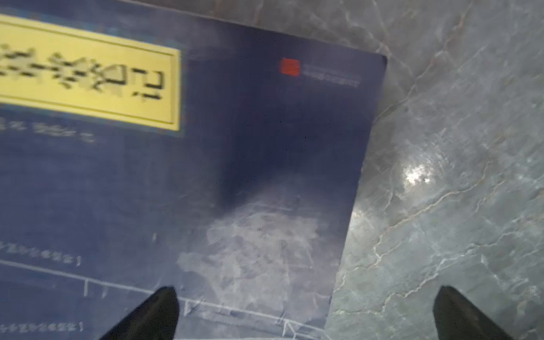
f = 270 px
What's the camera depth reading for the top navy book near (151,167)? Answer in m. Around 0.118 meters.
If you measured straight from the bare desk near (517,127) to the top navy book near (151,167) with a ruler, what would you get? Answer in m. Around 0.163 meters.
Of the point at (168,86) and the point at (1,199), which is a longer way from the camera? The point at (1,199).
